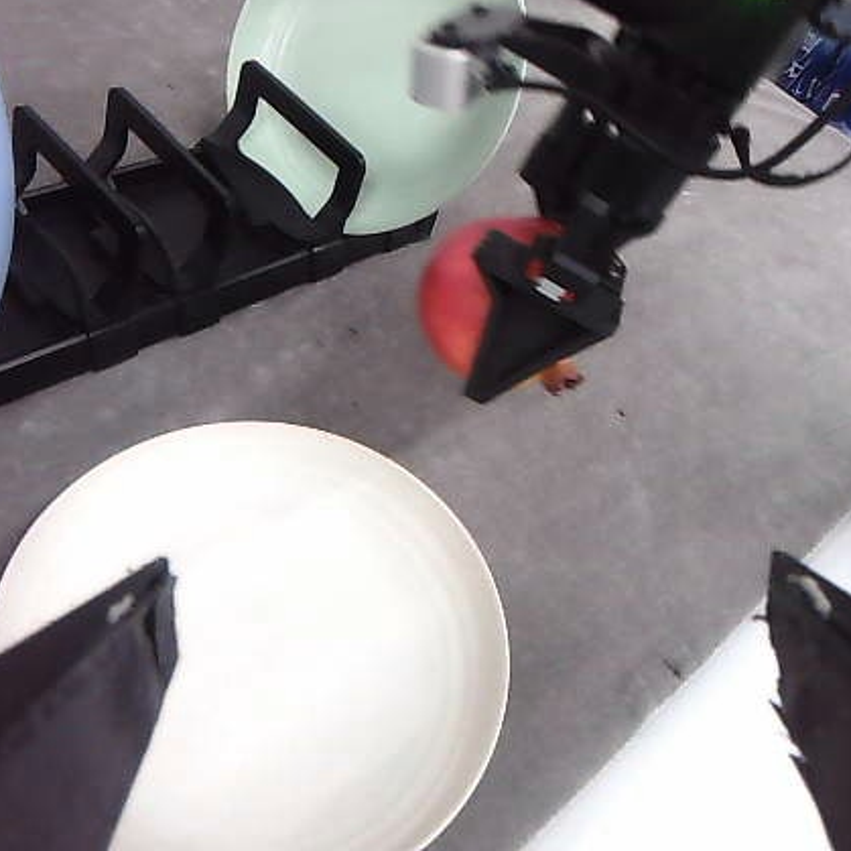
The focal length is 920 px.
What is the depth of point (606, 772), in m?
0.41
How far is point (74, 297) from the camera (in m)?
0.46
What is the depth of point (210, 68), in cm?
67.2
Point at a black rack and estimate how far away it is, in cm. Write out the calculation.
Location: (133, 256)
Opposite edges: (15, 110), (118, 362)
Size in pixels = √((118 − 15)² + (362 − 110)²) = 272 px
Physical size ≈ 13.4 cm
Depth = focal length × physical size / size in pixels = 920 × 13.4 / 272 = 45.3 cm
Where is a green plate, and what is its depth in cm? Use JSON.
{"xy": [340, 7], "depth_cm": 58.6}
